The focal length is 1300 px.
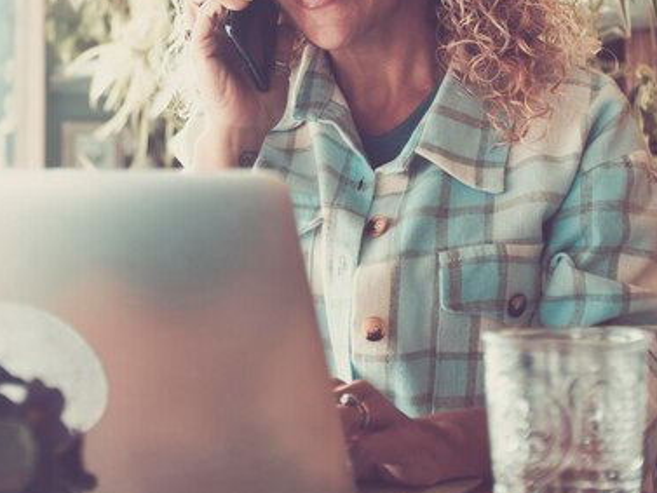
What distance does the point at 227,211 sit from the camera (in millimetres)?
605

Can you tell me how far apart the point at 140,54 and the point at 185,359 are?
92.9 inches

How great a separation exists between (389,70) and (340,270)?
0.92 feet

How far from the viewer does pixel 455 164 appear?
1.40 m

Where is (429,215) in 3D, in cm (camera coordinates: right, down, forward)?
(11, -3, 140)

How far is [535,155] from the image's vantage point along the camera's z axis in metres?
1.39

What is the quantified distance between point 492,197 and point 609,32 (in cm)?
113

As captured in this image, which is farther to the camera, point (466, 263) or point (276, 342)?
point (466, 263)

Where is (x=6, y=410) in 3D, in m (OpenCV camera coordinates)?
(-0.15, 0.08, 0.61)

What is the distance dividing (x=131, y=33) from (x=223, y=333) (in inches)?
93.8

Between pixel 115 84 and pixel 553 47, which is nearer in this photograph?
pixel 553 47

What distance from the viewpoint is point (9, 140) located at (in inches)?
129

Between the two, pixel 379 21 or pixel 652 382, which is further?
pixel 379 21

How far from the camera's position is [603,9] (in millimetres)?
2308

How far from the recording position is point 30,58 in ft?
10.7

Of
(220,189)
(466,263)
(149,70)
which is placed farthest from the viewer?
(149,70)

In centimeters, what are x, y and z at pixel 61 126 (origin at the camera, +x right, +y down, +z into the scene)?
(-71, -32, 345)

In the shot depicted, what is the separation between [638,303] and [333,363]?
0.37 m

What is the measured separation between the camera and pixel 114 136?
3.51m

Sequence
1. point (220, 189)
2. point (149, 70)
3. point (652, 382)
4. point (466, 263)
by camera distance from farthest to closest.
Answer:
point (149, 70), point (466, 263), point (652, 382), point (220, 189)

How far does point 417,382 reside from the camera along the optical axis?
1408 mm

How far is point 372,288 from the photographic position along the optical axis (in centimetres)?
140

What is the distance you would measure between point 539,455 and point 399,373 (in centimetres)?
75
